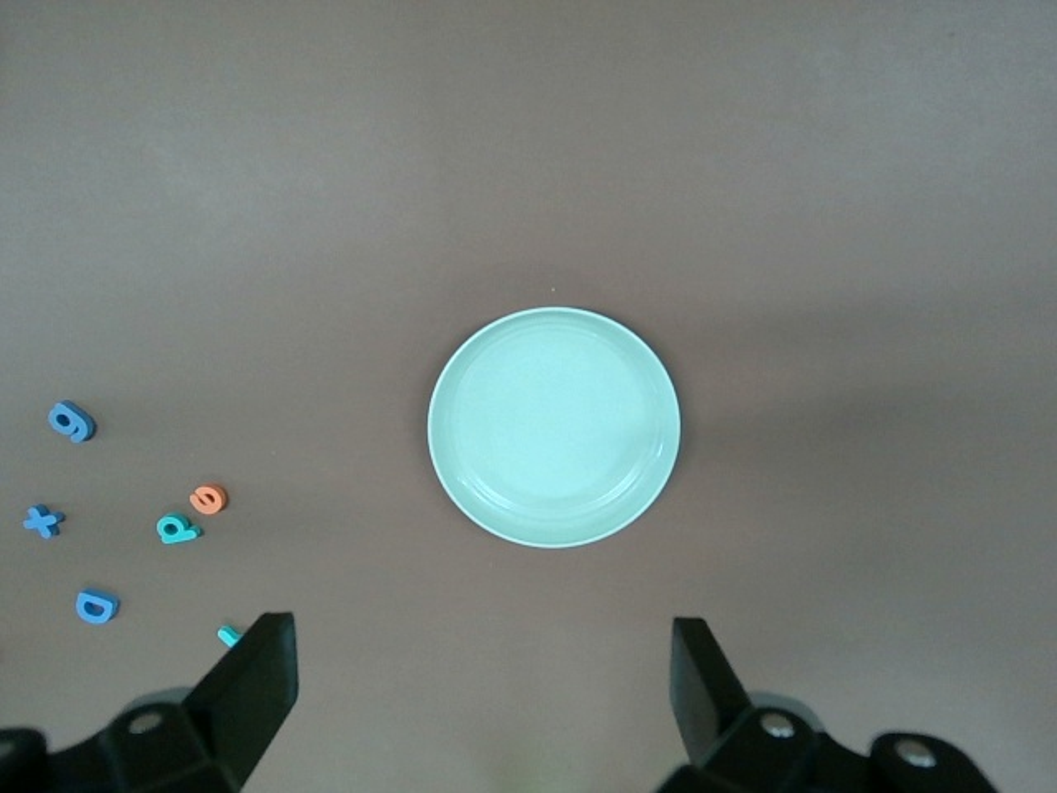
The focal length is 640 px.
Edge to edge, how wide is the pale mint-green plate? Don't use digits.
Twenty centimetres
distance camera the pale mint-green plate
Don't use digits.
Fifty-two centimetres
